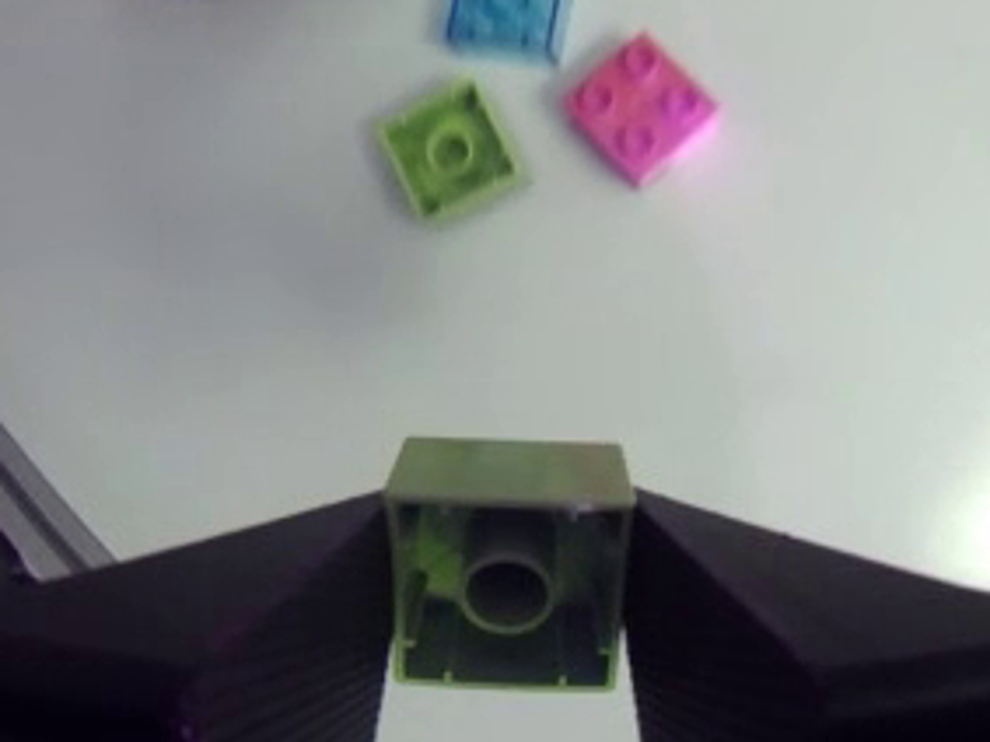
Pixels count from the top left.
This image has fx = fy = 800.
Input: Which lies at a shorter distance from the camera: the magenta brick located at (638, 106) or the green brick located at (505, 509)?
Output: Should be the green brick.
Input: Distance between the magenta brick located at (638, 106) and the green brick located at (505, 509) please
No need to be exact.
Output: Looks like 6 inches.
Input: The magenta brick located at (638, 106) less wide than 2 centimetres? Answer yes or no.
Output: No.
